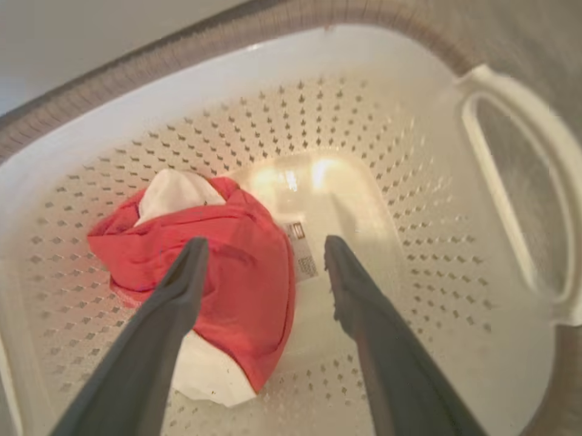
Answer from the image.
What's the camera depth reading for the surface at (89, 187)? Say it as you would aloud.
Twenty centimetres.

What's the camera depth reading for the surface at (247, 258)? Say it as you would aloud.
Twenty-two centimetres.

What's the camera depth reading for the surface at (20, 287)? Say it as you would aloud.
Nineteen centimetres.

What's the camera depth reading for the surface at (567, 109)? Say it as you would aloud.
Twenty-nine centimetres.

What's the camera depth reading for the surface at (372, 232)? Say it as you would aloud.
Twenty-seven centimetres.

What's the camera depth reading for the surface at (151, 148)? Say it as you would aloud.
Nineteen centimetres.

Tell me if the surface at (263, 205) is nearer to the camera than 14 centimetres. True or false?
False.

